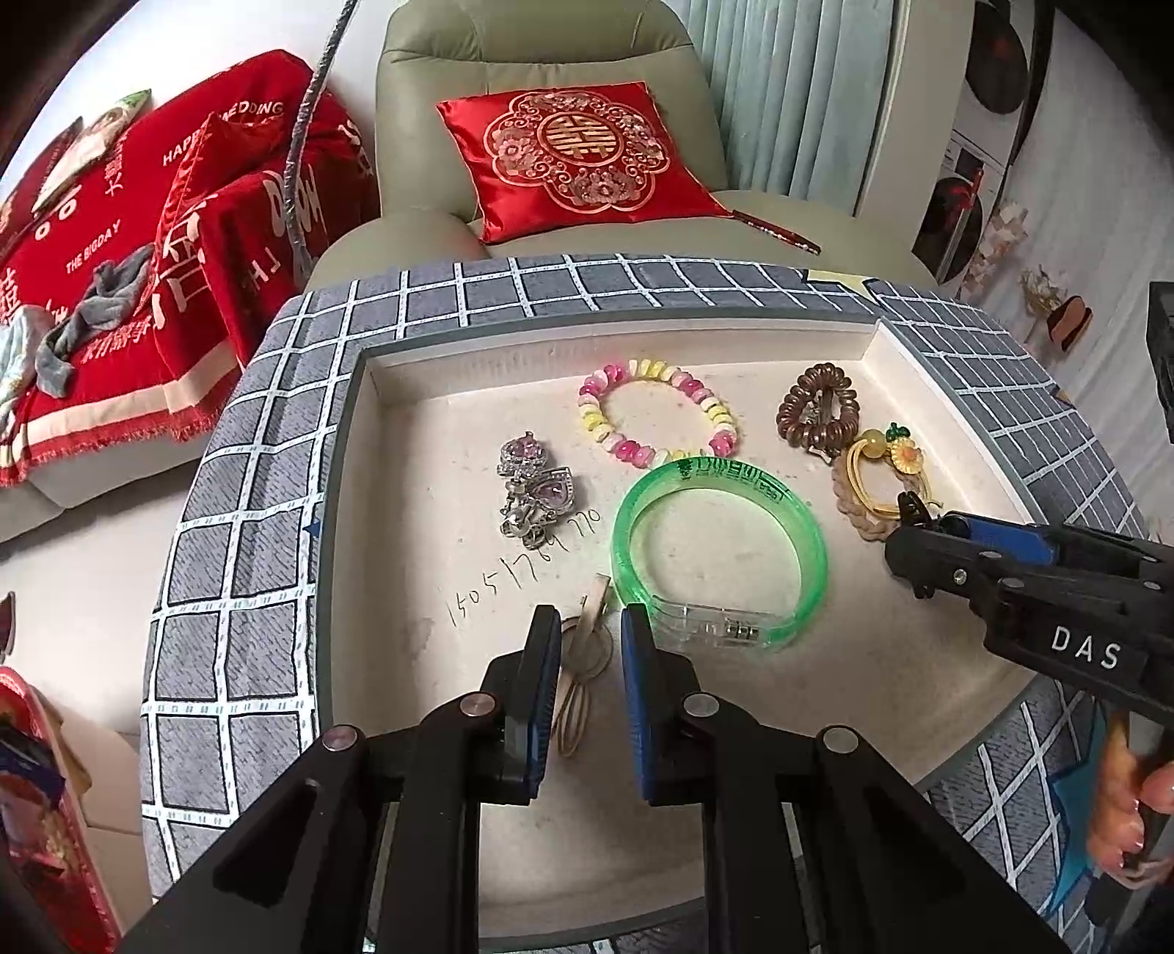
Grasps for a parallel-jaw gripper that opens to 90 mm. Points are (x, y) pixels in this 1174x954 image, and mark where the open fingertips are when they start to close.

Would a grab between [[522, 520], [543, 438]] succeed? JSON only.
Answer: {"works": false, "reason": "finger_hits_object"}

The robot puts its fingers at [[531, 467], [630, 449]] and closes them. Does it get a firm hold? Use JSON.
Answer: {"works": false, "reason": "finger_hits_object"}

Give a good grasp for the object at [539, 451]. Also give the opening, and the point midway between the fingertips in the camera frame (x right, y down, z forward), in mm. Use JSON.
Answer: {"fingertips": [[474, 483], [594, 473]], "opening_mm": 45, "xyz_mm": [-22, -9, 169]}

